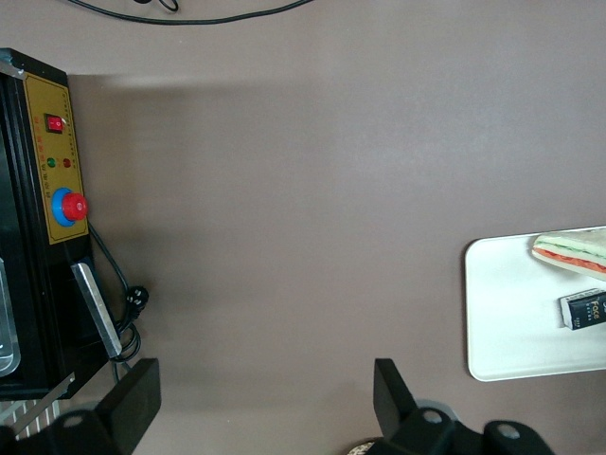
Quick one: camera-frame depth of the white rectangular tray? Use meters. Around 0.632 meters.
